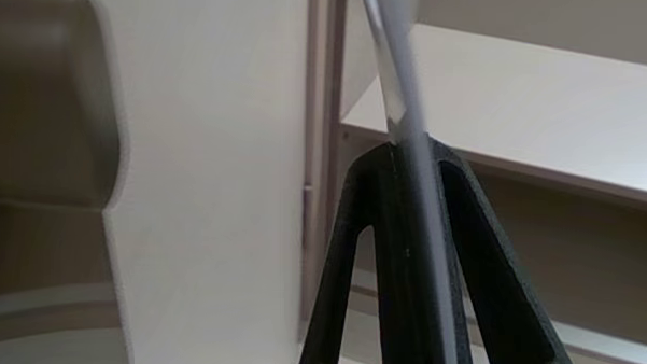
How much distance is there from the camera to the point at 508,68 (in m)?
1.30

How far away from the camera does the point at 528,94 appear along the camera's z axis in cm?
122.5

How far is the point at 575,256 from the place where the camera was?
1.35 m

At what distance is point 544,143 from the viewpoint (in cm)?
111.2

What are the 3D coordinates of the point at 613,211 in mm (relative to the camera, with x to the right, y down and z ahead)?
(607, 63, 1448)

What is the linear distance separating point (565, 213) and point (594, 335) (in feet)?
1.05

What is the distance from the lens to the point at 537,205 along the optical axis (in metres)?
1.47

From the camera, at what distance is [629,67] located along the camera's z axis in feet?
4.26

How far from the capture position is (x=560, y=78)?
127.0cm

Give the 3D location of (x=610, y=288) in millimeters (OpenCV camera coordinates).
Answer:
(538, 199, 1288)

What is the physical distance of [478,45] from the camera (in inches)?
53.74

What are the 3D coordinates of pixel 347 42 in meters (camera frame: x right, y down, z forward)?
(0.035, -0.203, 1.032)

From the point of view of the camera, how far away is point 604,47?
1318 mm
